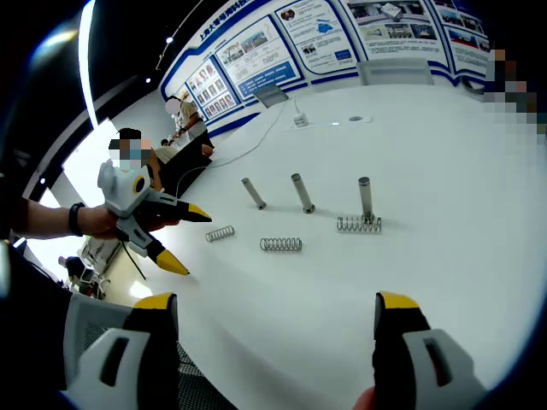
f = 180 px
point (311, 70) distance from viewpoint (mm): 1644
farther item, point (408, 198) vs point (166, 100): point (166, 100)
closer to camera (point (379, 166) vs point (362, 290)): point (362, 290)
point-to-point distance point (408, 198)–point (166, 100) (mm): 5251
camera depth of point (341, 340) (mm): 114
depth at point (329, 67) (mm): 1512
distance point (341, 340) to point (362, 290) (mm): 49
